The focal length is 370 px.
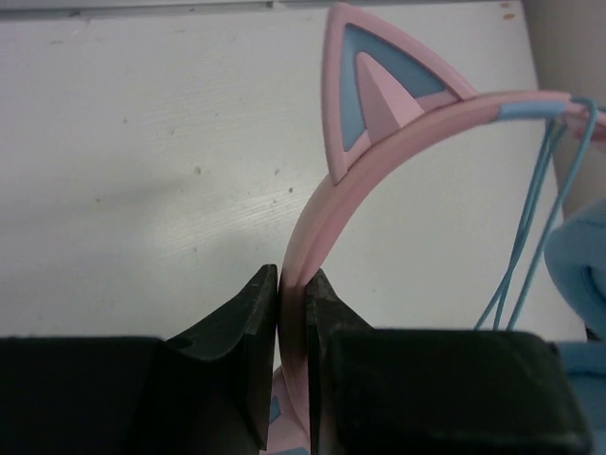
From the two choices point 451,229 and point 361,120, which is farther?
point 451,229

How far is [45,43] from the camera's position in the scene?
334mm

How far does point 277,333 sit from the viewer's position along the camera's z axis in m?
0.133

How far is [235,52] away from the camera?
41.1 cm

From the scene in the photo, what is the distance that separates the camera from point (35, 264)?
1.062 feet

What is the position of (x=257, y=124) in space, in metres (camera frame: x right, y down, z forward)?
(-0.052, -0.115, 0.419)

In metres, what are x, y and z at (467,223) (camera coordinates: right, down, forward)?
(0.250, -0.005, 0.564)

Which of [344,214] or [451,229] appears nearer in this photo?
[344,214]

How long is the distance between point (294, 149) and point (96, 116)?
0.205 m

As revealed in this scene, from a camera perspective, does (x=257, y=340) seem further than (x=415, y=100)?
No

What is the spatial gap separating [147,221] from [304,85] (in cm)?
24.0

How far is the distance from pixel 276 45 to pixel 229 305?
407 mm

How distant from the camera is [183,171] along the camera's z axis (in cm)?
38.2

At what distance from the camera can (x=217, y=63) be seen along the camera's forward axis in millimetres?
402

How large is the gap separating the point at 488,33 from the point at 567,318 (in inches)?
20.77

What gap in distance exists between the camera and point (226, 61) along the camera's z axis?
406mm

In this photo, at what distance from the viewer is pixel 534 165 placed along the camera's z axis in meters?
0.640

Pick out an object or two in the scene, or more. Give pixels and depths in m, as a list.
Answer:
- cat-ear point [373,85]: 0.113 m
